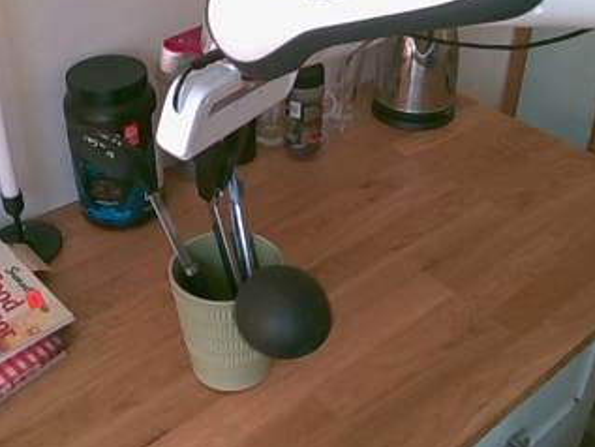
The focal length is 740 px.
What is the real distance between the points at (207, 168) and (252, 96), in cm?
9.4
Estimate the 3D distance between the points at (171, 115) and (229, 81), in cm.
6.3
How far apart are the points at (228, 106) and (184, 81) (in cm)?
7.3
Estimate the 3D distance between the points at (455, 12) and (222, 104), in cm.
29.3
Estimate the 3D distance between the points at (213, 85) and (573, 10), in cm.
31.7
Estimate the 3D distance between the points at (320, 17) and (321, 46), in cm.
2.1
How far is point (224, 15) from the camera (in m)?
0.547
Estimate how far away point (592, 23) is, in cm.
46.0
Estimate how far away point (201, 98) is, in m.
0.660
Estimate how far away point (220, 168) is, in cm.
77.9
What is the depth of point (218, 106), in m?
0.699
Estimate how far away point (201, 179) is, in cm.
79.7
